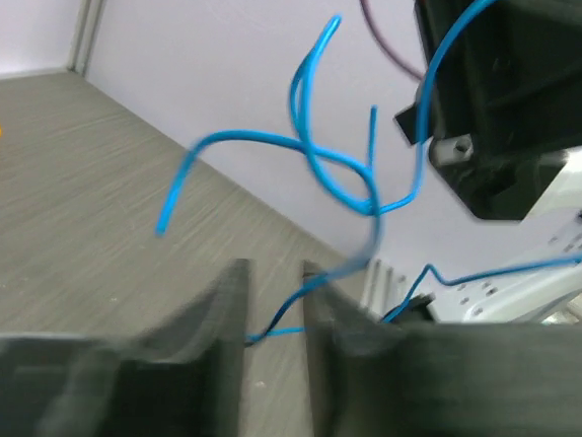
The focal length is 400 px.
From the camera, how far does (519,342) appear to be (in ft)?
0.12

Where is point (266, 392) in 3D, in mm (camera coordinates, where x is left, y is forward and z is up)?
(28, 452, -199)

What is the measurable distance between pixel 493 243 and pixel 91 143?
719mm

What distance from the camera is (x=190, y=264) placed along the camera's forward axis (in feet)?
1.78

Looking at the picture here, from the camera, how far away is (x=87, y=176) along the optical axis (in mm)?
568

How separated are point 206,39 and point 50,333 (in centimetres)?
55.8

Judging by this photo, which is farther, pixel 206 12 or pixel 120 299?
pixel 206 12

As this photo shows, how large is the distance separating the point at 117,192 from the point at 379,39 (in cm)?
46.9

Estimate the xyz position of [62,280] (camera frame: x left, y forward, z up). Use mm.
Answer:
(249, 426, -67)

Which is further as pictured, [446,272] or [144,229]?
[446,272]

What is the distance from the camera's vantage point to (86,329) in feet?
1.31

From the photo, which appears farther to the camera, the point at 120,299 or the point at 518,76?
the point at 120,299

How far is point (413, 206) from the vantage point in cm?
74.4

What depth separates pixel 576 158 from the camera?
0.29m

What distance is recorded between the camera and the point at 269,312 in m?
0.55

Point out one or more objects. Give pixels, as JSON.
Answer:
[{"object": "blue cable", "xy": [334, 172]}]

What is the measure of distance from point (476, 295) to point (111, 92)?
0.77 metres

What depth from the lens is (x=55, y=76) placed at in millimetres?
724
